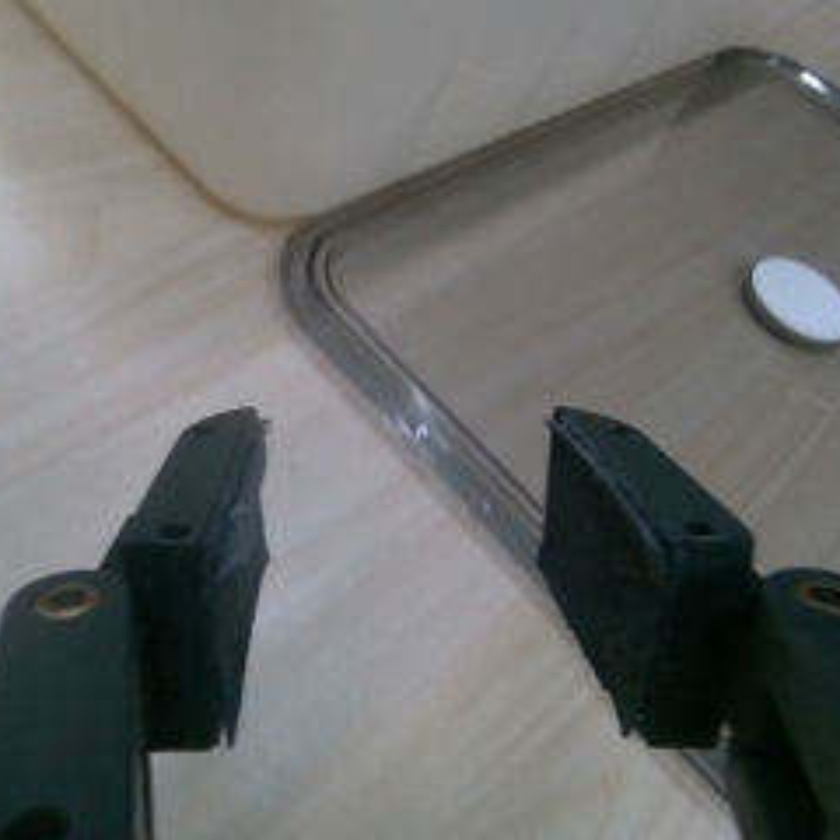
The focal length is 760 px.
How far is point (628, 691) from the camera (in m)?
0.079
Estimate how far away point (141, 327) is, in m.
0.184
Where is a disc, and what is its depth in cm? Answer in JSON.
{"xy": [796, 295], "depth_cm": 24.3}
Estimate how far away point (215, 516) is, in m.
0.079
